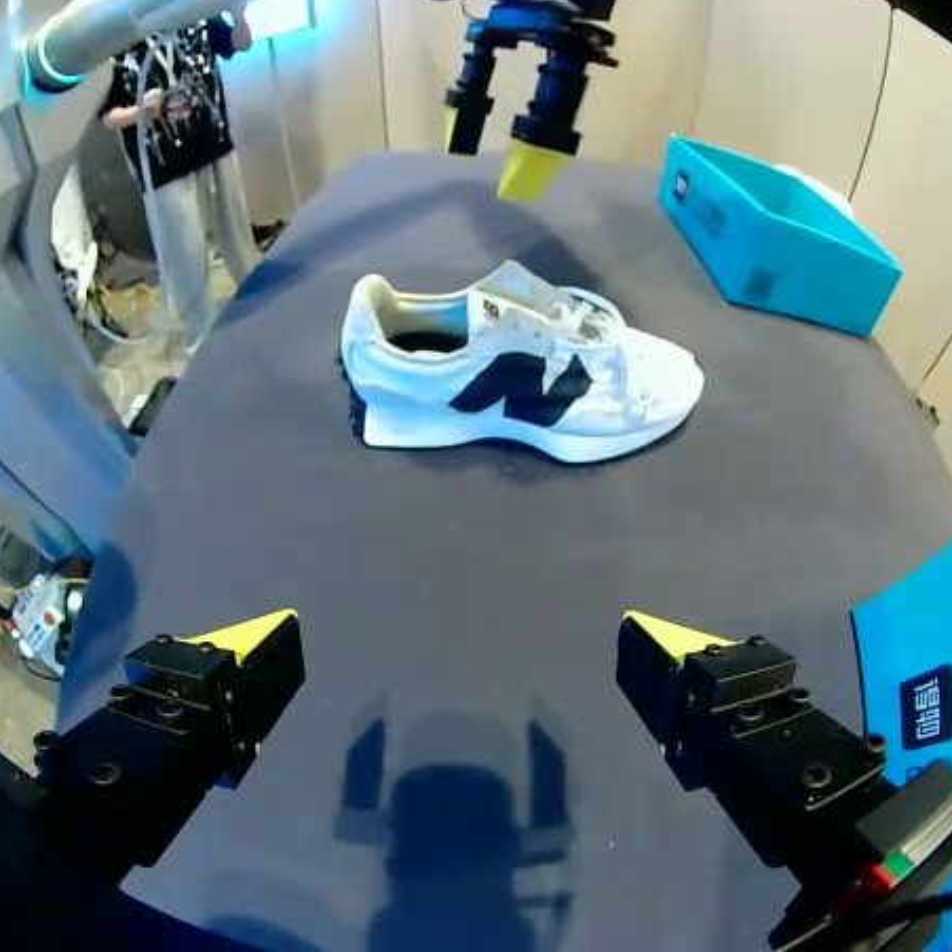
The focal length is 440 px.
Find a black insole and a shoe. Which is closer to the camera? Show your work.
Black insole: at (429, 338), depth ≈ 34.4 cm
Shoe: at (532, 362), depth ≈ 29.0 cm
Compare the depths: 29.0 < 34.4
Answer: shoe
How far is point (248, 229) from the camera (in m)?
1.409
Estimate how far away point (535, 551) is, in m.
0.296
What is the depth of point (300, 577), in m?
0.285
